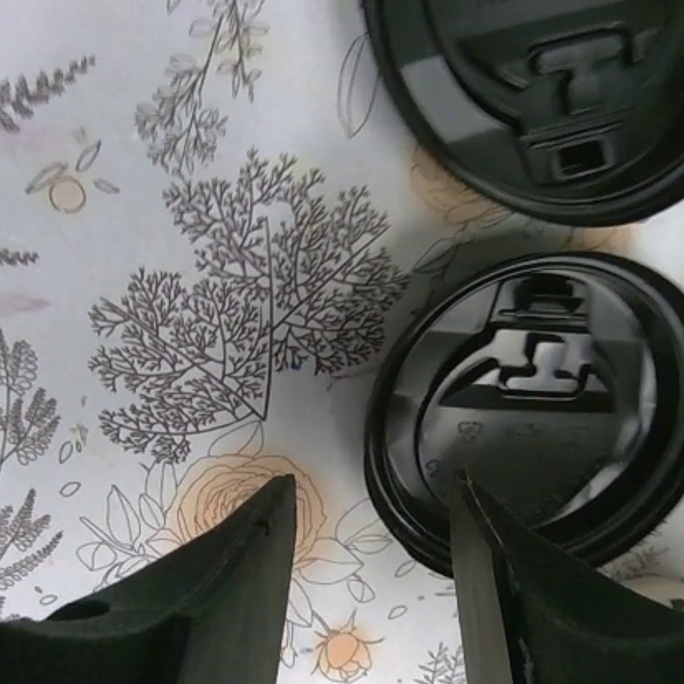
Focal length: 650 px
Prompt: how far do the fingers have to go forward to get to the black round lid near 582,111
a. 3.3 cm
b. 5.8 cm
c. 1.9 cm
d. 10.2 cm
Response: b

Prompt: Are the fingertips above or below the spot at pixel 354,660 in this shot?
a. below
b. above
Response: b

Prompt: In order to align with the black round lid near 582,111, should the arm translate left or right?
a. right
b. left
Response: a

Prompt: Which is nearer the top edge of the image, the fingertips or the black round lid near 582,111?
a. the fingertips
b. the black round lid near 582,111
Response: b

